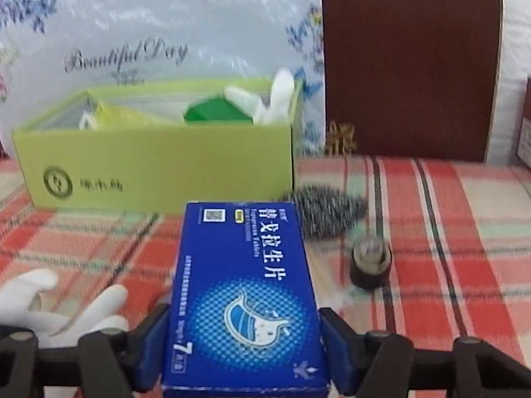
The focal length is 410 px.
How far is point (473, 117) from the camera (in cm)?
42.4
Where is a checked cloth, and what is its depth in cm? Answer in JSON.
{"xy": [491, 261], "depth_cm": 28.8}
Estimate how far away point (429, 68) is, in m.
0.409
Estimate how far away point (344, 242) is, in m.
0.328
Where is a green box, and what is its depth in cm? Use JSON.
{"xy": [145, 169], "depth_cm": 35.4}
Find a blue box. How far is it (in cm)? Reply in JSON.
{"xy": [243, 345], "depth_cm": 11.9}
